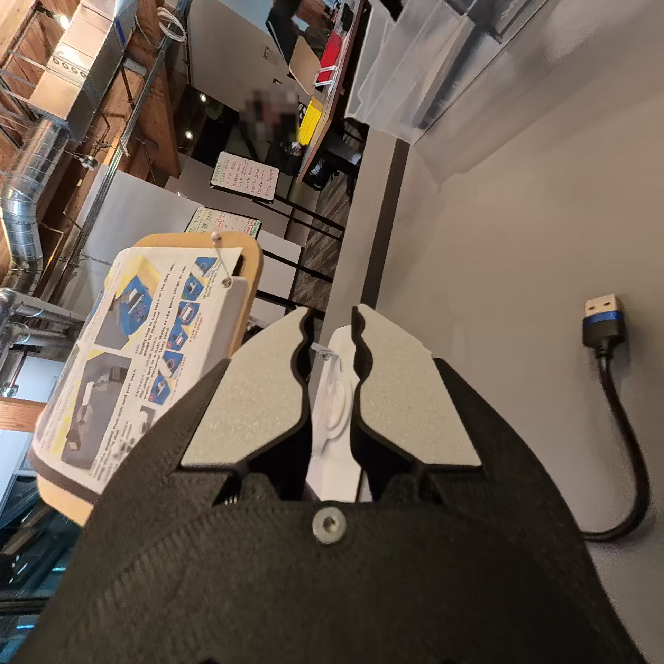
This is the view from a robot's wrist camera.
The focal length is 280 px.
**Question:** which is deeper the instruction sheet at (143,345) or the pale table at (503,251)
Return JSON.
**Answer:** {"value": "instruction sheet"}

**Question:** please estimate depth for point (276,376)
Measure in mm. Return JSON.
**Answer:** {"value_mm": 86}

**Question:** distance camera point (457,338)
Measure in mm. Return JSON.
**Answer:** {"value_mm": 221}

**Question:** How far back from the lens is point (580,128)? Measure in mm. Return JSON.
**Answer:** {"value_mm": 179}

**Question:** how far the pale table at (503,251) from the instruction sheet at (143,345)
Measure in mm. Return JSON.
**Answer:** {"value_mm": 367}

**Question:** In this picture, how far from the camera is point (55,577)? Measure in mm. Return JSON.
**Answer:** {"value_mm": 3816}

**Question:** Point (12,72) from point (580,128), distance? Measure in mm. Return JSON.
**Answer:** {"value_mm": 4693}

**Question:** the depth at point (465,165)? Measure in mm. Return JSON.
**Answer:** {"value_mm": 274}

